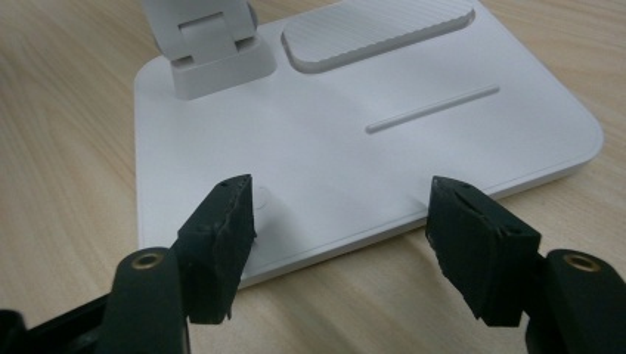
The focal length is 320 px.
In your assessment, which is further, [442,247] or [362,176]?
[362,176]

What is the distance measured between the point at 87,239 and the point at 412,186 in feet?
0.427

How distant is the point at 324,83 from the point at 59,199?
5.20 inches

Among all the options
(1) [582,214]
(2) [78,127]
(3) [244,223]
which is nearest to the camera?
(3) [244,223]

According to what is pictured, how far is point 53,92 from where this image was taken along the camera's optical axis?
0.186m

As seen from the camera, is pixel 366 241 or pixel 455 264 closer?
pixel 455 264

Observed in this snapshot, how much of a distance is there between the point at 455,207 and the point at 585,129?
86 millimetres

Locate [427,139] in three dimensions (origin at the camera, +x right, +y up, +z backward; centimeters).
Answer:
(4.2, 1.4, -11.6)

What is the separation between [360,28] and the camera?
0.158 m

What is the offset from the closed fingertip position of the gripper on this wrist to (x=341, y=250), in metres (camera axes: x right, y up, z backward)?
(0.001, -0.019, 0.000)

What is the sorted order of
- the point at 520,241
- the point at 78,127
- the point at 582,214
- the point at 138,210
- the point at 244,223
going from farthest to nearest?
the point at 78,127 → the point at 138,210 → the point at 582,214 → the point at 244,223 → the point at 520,241

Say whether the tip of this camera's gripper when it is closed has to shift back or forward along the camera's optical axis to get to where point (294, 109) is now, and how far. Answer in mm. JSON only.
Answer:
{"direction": "forward", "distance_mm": 33}

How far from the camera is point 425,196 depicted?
0.099 meters

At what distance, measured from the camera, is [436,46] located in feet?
0.499

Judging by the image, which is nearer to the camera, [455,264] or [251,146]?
[455,264]

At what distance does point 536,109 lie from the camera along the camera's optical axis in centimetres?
12.8

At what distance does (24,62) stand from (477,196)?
272mm

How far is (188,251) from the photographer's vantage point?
0.213 ft

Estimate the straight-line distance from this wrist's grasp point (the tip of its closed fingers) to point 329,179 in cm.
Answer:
1.4

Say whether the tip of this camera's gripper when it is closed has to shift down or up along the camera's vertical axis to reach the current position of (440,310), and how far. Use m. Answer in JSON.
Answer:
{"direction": "down", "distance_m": 0.036}

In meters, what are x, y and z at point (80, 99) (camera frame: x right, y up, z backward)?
(-0.131, 0.043, -0.179)

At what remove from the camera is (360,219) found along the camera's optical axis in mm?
115

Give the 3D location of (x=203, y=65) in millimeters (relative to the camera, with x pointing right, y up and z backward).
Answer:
(-50, 51, -147)

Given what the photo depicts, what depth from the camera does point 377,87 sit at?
0.145 m

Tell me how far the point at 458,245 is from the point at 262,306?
67 mm

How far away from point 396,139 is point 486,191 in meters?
0.035

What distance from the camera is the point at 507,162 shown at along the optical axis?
0.118 metres
